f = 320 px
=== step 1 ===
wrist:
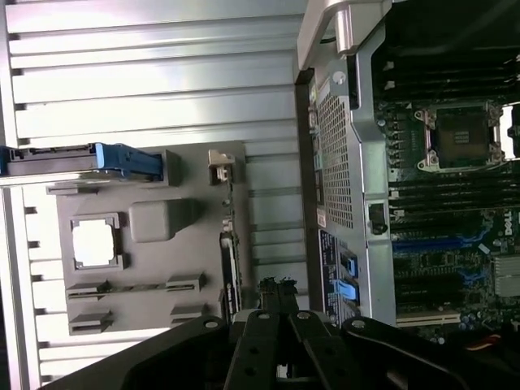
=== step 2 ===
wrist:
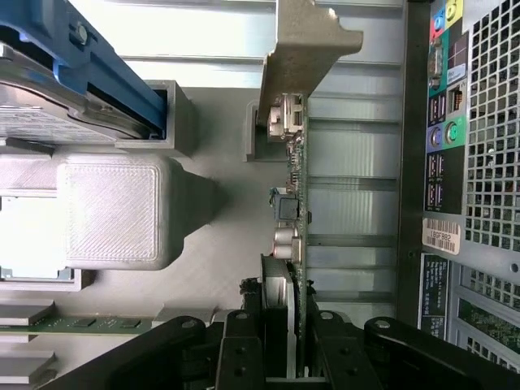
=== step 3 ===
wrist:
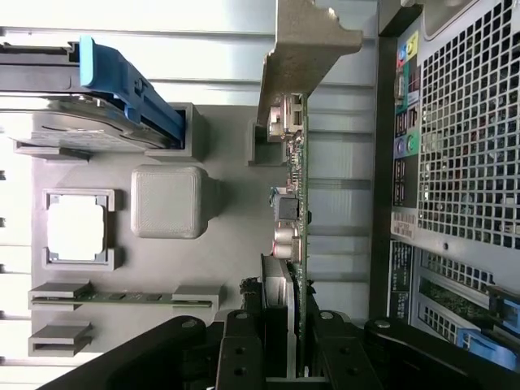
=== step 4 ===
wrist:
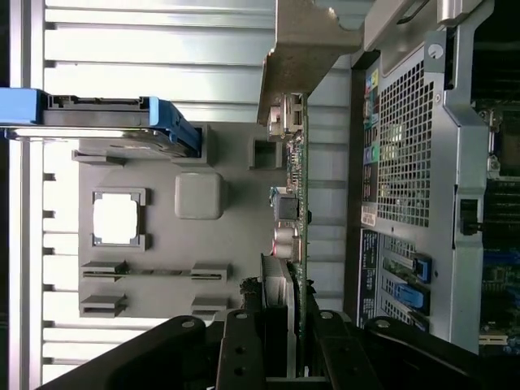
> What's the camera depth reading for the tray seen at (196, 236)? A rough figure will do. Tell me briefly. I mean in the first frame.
That's 365 mm.
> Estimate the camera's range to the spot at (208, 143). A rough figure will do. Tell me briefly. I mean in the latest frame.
It's roughly 302 mm from the lens.
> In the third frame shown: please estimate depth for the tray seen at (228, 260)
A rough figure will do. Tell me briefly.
I'd say 265 mm.
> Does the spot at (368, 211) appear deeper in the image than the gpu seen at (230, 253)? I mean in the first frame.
no
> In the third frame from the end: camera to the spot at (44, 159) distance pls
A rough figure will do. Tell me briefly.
The camera is 213 mm from the spot at (44, 159).
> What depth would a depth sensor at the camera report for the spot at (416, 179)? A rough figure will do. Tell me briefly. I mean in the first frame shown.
351 mm from the camera.
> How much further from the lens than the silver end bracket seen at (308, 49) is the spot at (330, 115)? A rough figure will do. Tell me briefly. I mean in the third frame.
Roughly 174 mm.
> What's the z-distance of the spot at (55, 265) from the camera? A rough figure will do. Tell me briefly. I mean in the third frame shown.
251 mm, roughly.
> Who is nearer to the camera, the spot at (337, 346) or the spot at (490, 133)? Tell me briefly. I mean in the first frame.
That would be the spot at (337, 346).
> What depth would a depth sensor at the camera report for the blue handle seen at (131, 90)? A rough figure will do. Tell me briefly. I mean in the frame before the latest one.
I'd say 129 mm.
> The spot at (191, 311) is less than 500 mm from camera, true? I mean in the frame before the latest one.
yes
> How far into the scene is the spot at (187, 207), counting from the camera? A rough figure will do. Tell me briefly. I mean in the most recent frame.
195 mm from the camera.
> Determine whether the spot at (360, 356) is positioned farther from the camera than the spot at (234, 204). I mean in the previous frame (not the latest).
no
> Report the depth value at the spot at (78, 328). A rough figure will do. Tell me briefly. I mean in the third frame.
257 mm.
